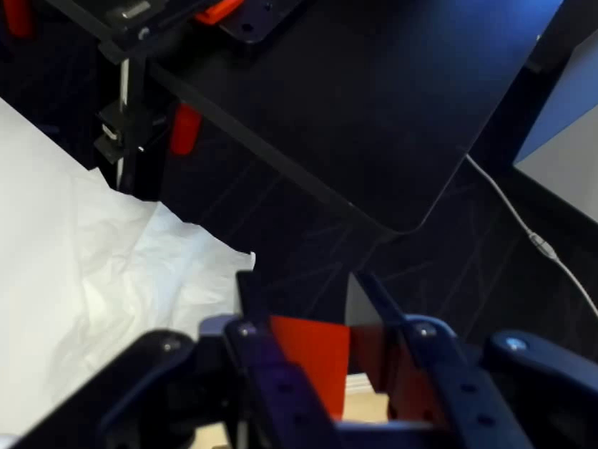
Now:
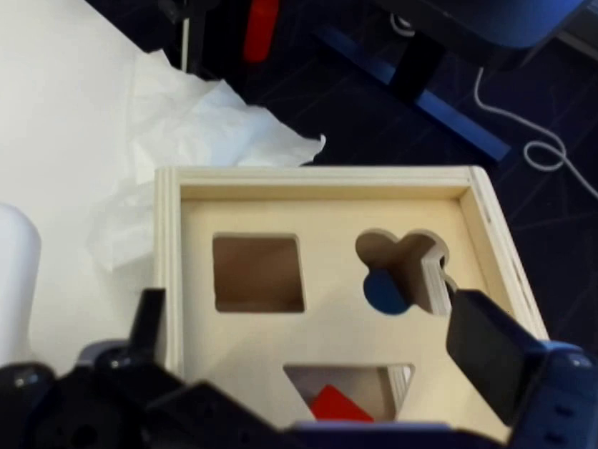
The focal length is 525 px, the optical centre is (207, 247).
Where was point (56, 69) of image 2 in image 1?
out of view
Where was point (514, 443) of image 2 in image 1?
on the gripper
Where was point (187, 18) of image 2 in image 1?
[122, 158]
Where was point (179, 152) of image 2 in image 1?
[128, 289]
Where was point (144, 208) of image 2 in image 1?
[104, 355]
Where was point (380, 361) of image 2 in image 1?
out of view
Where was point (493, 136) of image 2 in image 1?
hidden
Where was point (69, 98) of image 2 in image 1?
[14, 227]
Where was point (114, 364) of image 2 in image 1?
on the gripper
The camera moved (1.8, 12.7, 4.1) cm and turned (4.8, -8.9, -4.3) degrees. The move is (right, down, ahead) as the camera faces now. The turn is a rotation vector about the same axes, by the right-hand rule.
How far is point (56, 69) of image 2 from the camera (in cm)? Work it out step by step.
Same point in image 1: out of view, so can't triangulate
Depth by eye ≈ 42.2 cm
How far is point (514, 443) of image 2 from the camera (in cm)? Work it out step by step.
Same point in image 1: it moves with the camera, so can't triangulate
Depth by eye ≈ 8.0 cm
